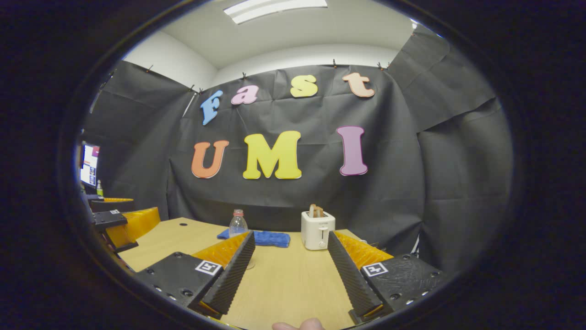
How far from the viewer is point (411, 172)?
61.8cm

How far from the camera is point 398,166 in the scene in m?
0.66

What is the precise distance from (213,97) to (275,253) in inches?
58.64

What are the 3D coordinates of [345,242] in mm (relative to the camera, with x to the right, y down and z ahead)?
(47, 76, 112)

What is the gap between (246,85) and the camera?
3.514ft

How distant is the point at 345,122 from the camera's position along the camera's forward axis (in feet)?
2.61

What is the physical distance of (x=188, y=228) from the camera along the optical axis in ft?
2.06

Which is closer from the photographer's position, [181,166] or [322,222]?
[322,222]

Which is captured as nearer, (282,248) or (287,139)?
(282,248)

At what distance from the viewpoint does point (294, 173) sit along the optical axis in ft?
2.62

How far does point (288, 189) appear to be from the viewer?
0.79 meters

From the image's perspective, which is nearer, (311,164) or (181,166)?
(311,164)

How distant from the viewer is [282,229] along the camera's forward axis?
2.586 feet

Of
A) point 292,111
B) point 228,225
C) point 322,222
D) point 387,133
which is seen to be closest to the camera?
point 322,222

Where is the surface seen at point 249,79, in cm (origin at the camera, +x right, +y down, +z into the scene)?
(-41.4, -93.0, 108.5)

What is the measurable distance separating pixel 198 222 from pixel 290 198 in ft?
2.27

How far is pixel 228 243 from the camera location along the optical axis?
0.354ft

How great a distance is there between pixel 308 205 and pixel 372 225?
1.300ft

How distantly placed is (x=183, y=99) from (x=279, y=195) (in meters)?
1.55

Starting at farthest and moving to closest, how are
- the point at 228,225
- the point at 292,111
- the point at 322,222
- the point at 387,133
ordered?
the point at 292,111 → the point at 228,225 → the point at 387,133 → the point at 322,222

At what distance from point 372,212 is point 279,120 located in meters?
0.84

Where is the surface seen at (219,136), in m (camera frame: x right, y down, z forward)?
(-0.537, -0.261, 0.949)

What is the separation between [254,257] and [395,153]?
89.4cm
